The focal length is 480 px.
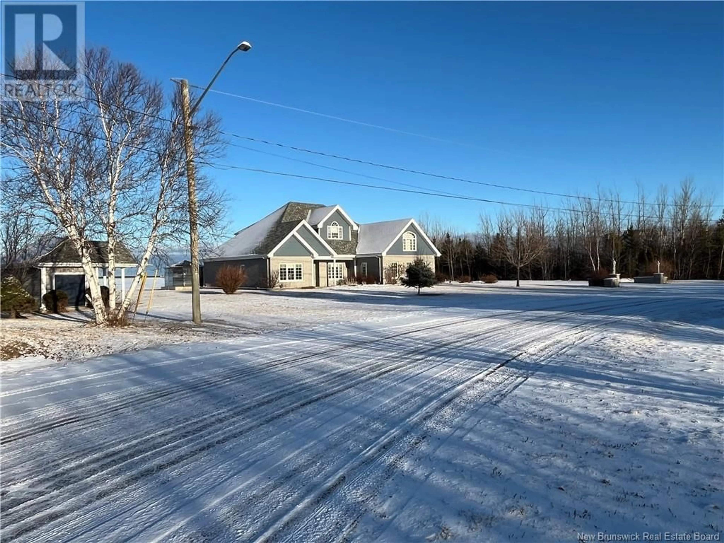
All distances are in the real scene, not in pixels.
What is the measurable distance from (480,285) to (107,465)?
1647 inches

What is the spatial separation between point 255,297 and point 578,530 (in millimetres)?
27264

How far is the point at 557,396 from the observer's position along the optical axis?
6340mm

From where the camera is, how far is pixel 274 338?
489 inches

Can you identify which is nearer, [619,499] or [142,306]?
[619,499]

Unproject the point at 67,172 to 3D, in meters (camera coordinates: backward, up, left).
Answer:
(-13.91, 2.86, 8.52)

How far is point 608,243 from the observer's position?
2259 inches

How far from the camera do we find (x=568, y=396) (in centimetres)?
631

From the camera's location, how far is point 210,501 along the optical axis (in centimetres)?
368

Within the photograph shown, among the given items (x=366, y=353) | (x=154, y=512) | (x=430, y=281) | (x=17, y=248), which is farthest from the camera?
(x=430, y=281)

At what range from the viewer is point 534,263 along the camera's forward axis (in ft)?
193

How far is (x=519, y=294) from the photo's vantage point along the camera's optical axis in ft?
101

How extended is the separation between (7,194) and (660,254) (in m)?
59.9

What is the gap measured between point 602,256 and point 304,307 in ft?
156

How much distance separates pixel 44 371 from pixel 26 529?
20.7ft

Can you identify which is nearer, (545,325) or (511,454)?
(511,454)

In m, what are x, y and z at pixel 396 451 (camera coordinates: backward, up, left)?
(-4.55, -1.71, -0.32)

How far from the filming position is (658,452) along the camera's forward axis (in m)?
4.46

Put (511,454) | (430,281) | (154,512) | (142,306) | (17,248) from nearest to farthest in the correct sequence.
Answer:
1. (154,512)
2. (511,454)
3. (17,248)
4. (142,306)
5. (430,281)

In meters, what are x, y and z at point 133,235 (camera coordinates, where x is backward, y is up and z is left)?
(-15.54, 1.15, 7.40)

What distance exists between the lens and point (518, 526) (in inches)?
128

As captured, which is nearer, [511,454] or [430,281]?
[511,454]

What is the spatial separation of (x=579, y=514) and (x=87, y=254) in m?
15.5
